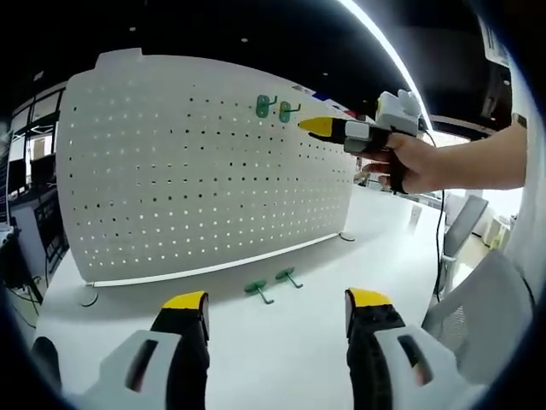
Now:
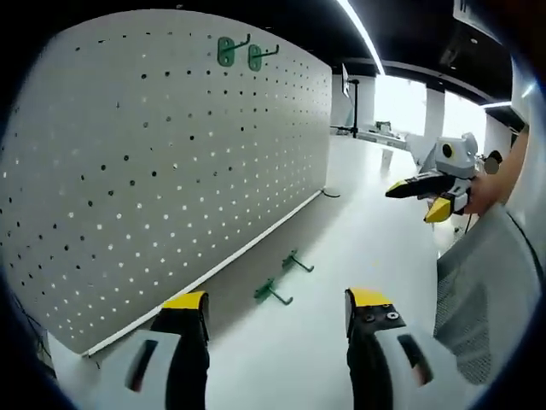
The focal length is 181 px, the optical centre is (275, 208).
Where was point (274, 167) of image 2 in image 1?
[291, 201]
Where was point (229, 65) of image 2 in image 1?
[264, 116]
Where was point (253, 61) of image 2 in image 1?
[283, 114]
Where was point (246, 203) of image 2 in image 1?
[262, 222]
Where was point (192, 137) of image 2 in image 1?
[230, 164]
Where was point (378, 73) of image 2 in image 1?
[426, 128]
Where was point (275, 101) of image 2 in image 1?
[300, 148]
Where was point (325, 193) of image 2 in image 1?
[341, 236]
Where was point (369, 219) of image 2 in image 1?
[372, 263]
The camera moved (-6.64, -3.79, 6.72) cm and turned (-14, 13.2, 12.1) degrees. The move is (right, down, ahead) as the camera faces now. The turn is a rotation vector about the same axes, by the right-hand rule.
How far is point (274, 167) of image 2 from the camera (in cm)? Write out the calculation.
Same point in image 1: (291, 201)
Lens distortion: small
Without the rotation = (291, 201) rotated by (14, -13.2, -12.1) degrees = (242, 156)
Shift in x = 242 - 274 = -32 px
Pixels from centre = 242 - 275 = -33 px
Depth = (focal length × move right - pixels from centre × move ahead) / shift = (181 × (-6.64) - (-33) × 6.72) / (-32) = (-1201.84 - (-221.76)) / (-32) = -980.08 / (-32) = 30.6 cm
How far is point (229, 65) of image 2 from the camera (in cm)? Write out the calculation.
Same point in image 1: (264, 116)
Lens distortion: too large to triangulate
Estimated depth ≈ 16.8 cm
